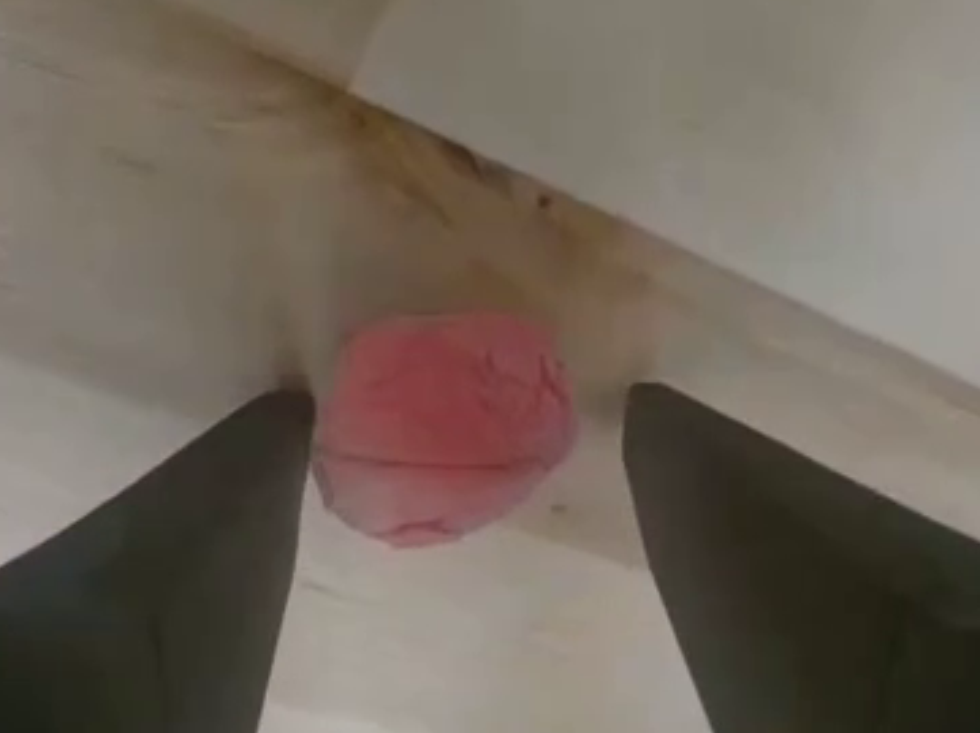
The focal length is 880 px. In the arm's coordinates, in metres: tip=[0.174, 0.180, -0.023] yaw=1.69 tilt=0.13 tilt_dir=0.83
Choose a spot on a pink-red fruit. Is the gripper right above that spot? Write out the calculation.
Pink-red fruit: at (449, 441)
Going straight down, the gripper lands at: (476, 408)
Error right in the image ≈ -0.006 m
Error up in the image ≈ 0.008 m, ignoring height (the point only appears below the landing spot because of the viewpoint)
Image right, in the arm's axes = (cos(yaw), sin(yaw)) = (cos(1.69), sin(1.69)) = (-0.119, 0.993)
Image up, in the arm's axes = (-sin(yaw), cos(yaw)) = (-0.993, -0.119)
Move = error right × image right + error up × image up = -0.006 × (-0.119, 0.993) + 0.008 × (-0.993, -0.119) = (-0.007, -0.007) m
New position = tip + move = (0.174, 0.180) + (-0.007, -0.007) = (0.167, 0.173) m
Length of the move = √((-0.007)² + (-0.007)²) = 0.010 m
Lined up (within 0.02 m)? 0.010 < 0.02, so yes
